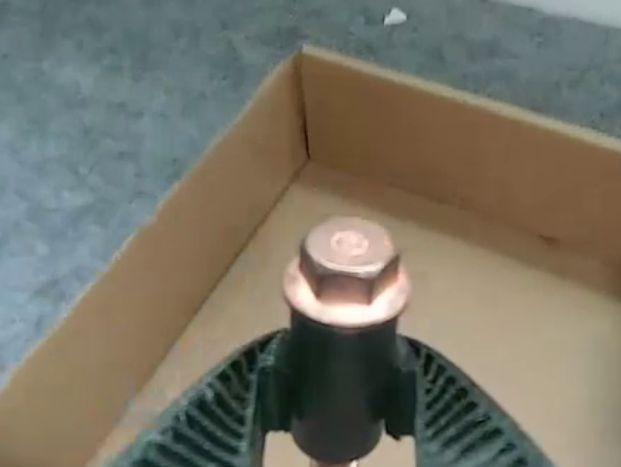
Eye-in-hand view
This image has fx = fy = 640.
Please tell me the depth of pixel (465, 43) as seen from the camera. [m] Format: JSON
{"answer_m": 0.276}
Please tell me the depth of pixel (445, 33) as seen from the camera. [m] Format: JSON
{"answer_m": 0.281}
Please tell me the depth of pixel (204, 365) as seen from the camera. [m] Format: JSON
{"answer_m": 0.195}
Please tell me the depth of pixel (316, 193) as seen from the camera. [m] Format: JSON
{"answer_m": 0.229}
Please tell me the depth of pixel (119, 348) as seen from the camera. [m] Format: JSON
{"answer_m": 0.175}
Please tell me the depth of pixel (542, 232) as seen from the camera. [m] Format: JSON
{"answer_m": 0.207}
